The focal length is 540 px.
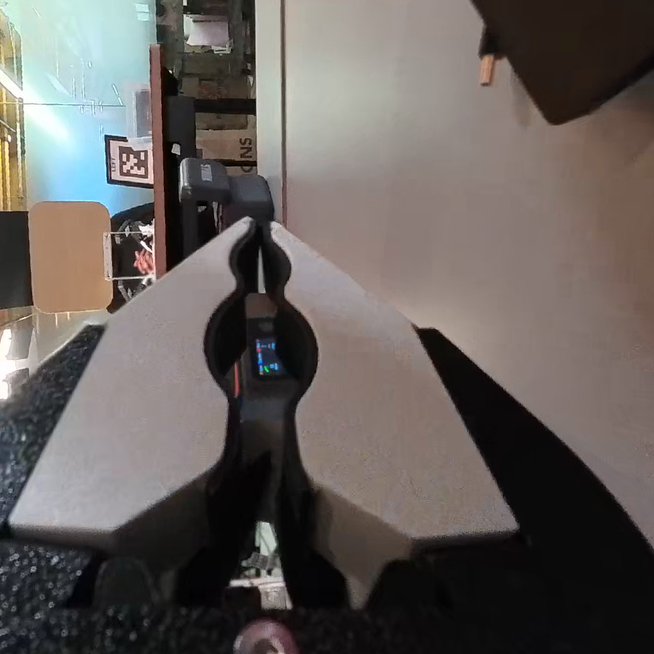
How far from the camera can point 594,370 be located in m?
0.133

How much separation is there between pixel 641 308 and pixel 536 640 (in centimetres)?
8.0

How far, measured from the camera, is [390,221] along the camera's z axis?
24.0cm

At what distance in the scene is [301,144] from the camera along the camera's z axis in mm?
399

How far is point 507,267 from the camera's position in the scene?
0.527ft

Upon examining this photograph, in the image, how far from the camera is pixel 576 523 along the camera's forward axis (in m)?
0.072

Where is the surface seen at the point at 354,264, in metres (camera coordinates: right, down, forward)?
(0.013, -0.035, 0.292)

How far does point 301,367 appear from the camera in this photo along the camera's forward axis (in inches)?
4.16

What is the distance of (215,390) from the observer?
8.2 centimetres

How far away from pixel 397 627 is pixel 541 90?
0.102 metres

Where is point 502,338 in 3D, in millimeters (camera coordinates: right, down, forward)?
(50, 2, 167)

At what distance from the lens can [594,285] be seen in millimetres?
131

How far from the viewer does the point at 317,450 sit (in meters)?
0.076

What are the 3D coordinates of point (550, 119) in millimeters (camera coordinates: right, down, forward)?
(45, -44, 114)
